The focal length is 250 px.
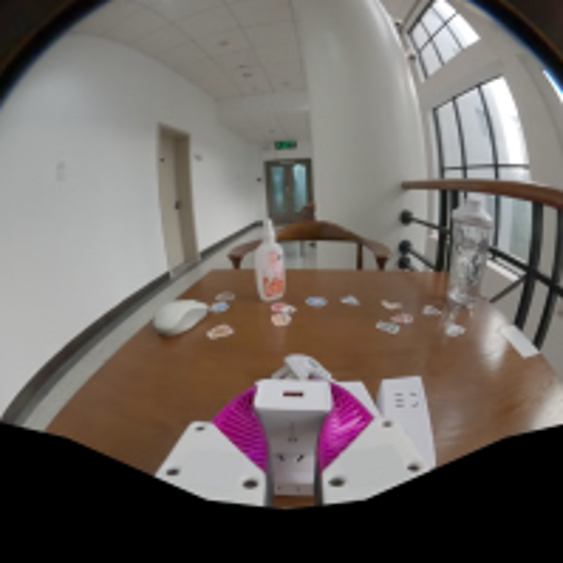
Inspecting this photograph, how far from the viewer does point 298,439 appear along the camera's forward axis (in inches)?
4.89

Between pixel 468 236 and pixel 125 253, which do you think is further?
pixel 125 253

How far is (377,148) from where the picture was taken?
1.262 meters

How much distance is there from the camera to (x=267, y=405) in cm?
11.3

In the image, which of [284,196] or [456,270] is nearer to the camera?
[456,270]

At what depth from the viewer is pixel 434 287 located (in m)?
0.490

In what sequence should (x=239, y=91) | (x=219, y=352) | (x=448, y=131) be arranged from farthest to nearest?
1. (x=448, y=131)
2. (x=239, y=91)
3. (x=219, y=352)

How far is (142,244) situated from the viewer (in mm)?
2424

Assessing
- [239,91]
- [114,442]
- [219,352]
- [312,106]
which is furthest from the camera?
[239,91]

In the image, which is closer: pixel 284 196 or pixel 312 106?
pixel 312 106

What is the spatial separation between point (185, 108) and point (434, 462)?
14.453 ft

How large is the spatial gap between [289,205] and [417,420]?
7203 millimetres

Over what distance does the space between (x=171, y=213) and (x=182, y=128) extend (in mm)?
1365

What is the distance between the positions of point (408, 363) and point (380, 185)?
51.80 inches

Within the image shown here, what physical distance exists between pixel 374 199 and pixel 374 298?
110.1cm

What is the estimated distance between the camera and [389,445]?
0.242 feet

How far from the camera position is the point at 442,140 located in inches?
177.90

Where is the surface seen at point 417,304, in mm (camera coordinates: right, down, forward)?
(257, 42, 419)

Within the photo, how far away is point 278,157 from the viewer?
6601 mm

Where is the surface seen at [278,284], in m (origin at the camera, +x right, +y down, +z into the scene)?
(-0.005, 0.005, 0.461)

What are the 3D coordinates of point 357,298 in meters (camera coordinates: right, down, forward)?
(0.147, 0.032, 0.460)

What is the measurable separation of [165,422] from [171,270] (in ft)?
10.843

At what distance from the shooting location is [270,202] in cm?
703.4
